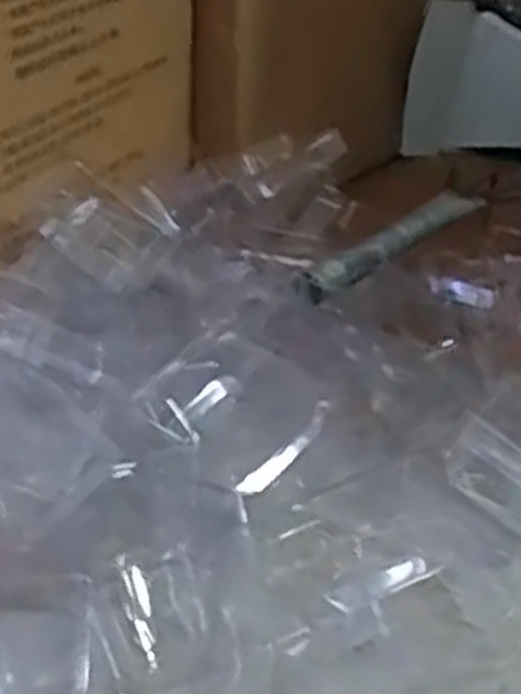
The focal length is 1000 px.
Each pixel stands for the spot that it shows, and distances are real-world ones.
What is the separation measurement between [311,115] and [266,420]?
0.41 metres

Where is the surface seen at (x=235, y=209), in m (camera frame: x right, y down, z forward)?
(-0.019, -0.102, 0.746)

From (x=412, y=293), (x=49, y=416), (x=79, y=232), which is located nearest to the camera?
(x=49, y=416)

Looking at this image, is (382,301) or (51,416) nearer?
(51,416)

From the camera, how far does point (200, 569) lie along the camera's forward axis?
1.646ft

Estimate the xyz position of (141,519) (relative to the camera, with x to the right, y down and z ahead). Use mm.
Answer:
(-61, 89, 508)

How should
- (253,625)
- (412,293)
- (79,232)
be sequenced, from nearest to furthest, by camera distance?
(253,625)
(79,232)
(412,293)

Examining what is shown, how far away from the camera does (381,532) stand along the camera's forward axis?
1.711ft

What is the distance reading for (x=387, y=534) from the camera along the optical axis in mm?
521

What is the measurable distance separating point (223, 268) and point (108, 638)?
29.3 cm

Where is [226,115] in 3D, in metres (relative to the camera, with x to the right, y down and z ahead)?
(-0.028, -0.184, 0.804)

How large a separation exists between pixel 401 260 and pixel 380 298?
0.05m

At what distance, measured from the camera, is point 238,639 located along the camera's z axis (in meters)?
0.47

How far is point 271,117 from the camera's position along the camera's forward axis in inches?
32.61

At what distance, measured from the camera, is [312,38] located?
2.759 feet

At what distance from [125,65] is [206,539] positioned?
0.37 m

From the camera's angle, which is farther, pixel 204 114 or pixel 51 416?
pixel 204 114

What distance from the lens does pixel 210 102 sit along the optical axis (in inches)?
31.69

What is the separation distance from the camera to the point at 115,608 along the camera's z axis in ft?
1.58

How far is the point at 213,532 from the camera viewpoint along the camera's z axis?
1.692 feet

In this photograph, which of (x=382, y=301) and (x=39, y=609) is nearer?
(x=39, y=609)

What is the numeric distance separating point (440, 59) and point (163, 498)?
0.65 meters

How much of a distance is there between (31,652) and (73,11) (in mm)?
412
